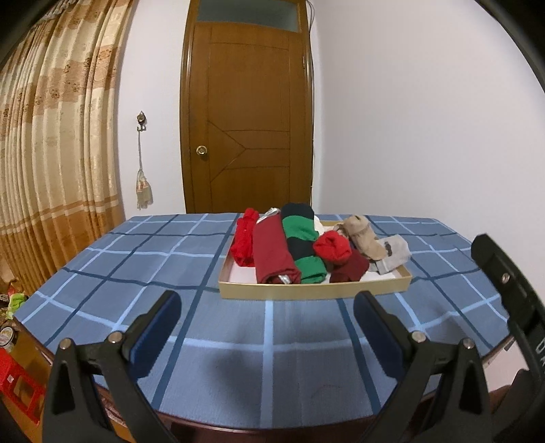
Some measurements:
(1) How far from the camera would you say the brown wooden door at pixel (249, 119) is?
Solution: 119.6 cm
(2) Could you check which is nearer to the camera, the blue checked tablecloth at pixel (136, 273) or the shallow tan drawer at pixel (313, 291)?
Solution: the shallow tan drawer
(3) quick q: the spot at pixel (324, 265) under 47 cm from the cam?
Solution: yes
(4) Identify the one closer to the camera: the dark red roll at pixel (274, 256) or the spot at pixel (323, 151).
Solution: the dark red roll at pixel (274, 256)
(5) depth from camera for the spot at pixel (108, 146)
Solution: 88.8 cm
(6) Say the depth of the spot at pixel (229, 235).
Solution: 49.3 cm
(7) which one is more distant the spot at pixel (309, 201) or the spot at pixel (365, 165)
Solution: the spot at pixel (309, 201)
